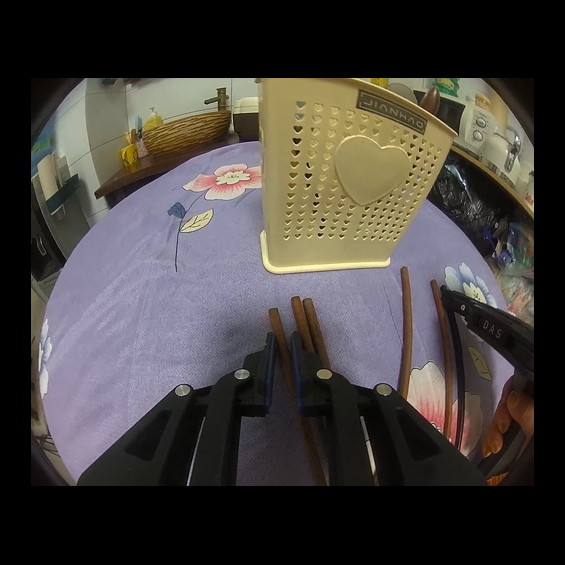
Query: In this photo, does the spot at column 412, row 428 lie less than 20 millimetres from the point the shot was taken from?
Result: no
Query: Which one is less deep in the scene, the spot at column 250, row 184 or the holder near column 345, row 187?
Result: holder near column 345, row 187
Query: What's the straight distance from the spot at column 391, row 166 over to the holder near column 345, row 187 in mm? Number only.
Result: 36
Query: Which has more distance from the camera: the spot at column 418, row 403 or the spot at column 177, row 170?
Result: spot at column 177, row 170
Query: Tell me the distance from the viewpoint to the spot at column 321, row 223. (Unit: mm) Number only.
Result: 130
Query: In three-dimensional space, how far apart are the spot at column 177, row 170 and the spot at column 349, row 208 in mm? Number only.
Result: 394
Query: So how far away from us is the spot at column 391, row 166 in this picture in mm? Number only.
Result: 90
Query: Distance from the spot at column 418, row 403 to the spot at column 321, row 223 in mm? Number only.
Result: 158
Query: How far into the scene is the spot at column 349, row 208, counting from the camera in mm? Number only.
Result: 119
